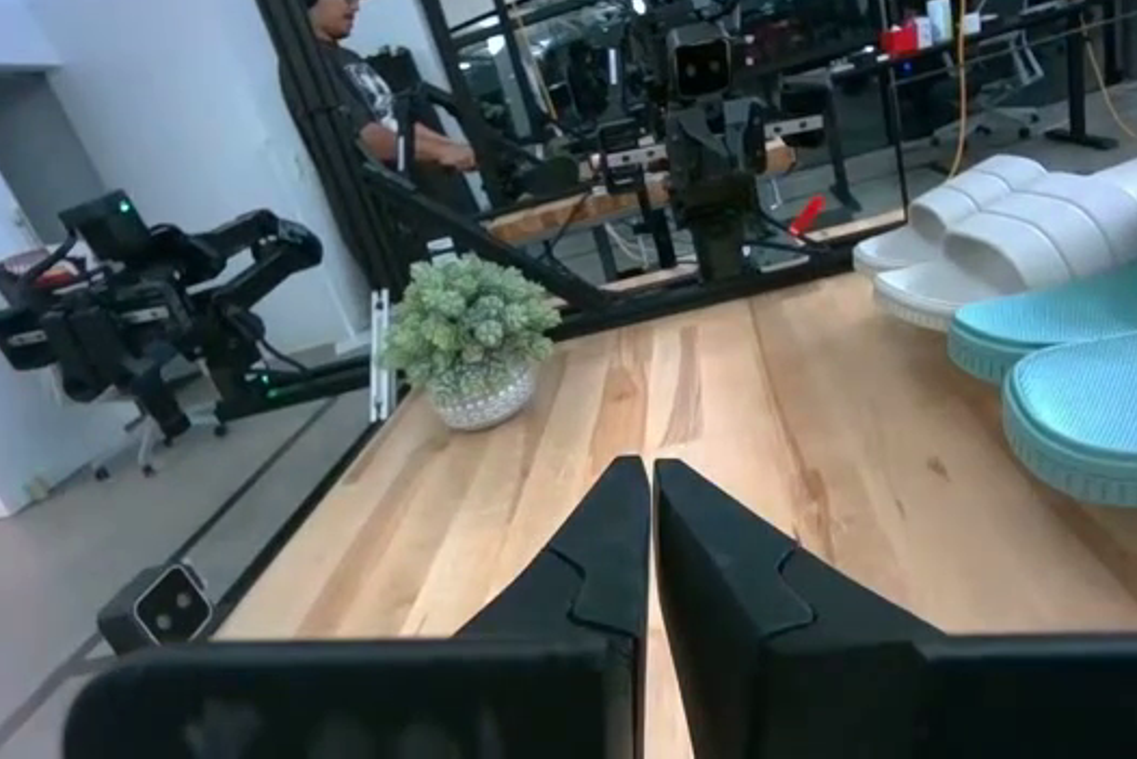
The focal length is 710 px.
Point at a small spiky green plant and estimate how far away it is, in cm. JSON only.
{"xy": [474, 314], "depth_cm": 56.1}
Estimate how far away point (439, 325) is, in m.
0.55
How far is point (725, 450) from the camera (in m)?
0.47
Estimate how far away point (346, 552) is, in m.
0.49
